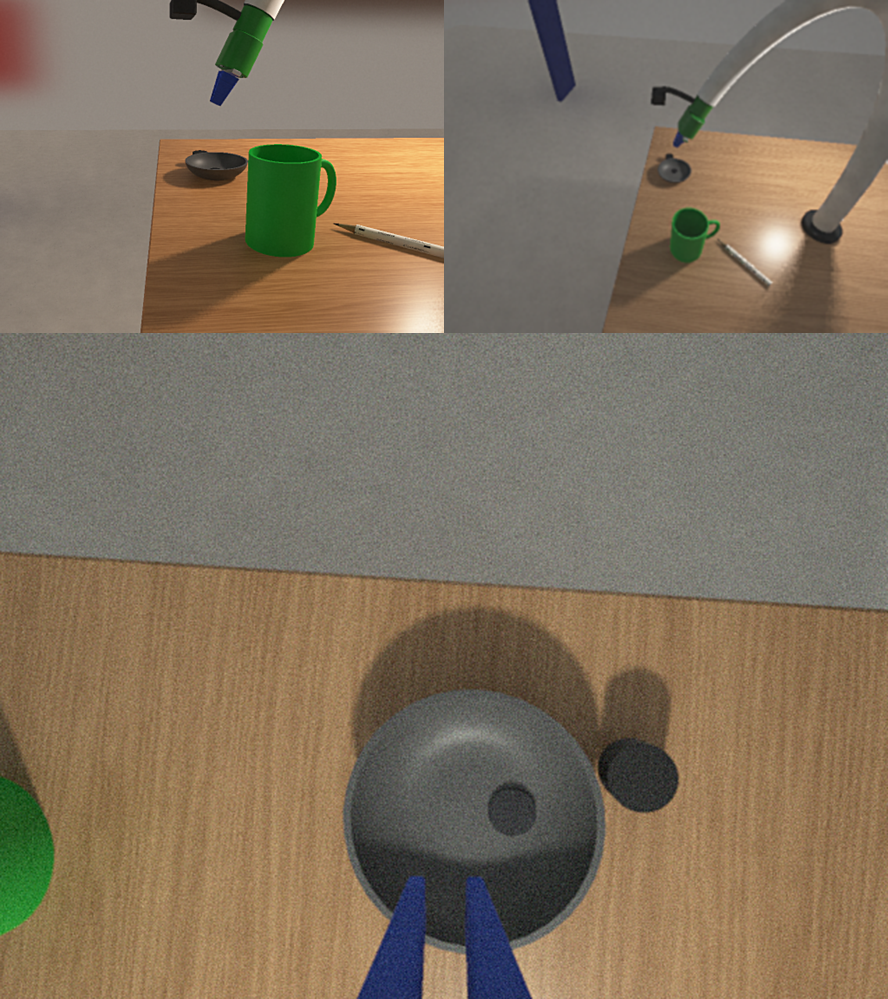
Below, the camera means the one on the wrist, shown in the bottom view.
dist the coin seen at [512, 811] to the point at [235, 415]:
122.0 centimeters
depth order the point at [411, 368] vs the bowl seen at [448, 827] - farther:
the point at [411, 368]
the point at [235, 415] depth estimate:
118.1 centimeters
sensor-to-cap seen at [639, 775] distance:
20.5 centimeters
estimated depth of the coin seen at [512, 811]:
22.6 centimeters
